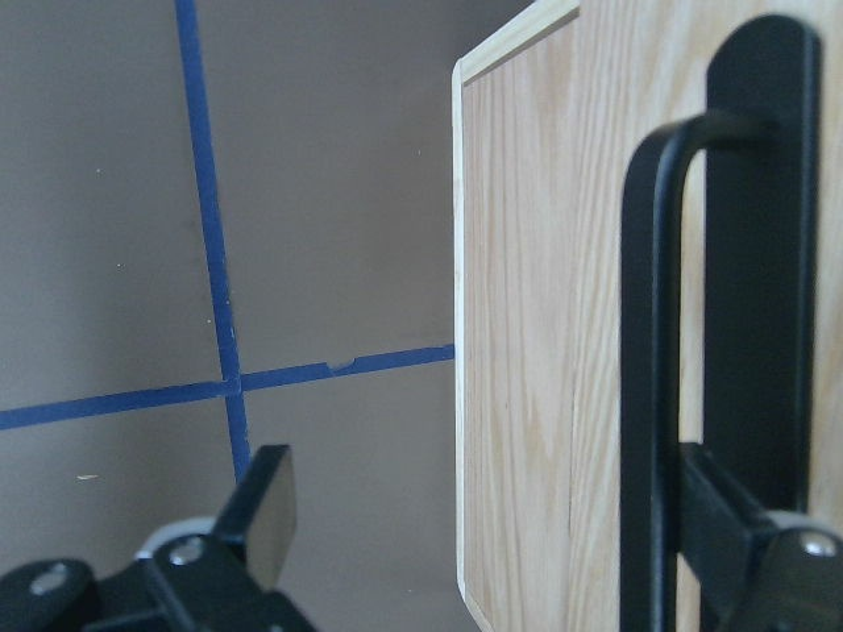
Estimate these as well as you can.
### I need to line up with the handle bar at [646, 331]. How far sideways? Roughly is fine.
4 centimeters right

